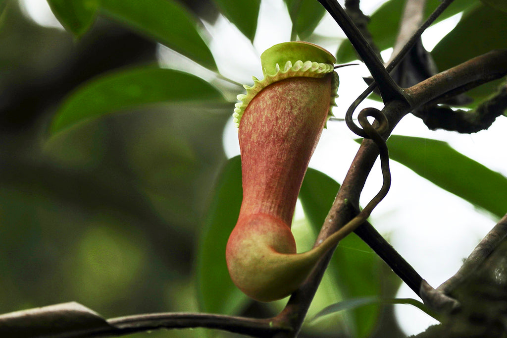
farther from viewpoint the green leaf at <130, 93> vs the spiky peristome teeth:
the green leaf
the twisting tendril loop camera distance:
28.9 cm
the spiky peristome teeth width, estimated:
4.8 cm
